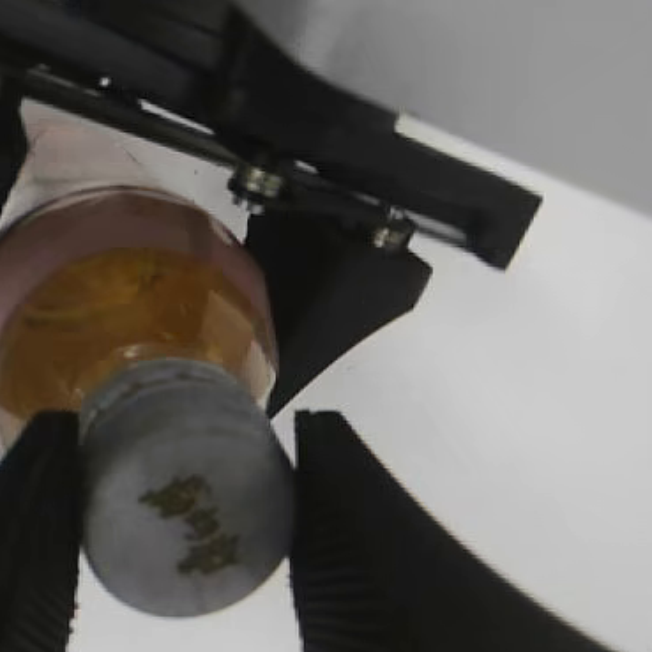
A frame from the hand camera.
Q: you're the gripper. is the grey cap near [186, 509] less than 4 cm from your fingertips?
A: yep
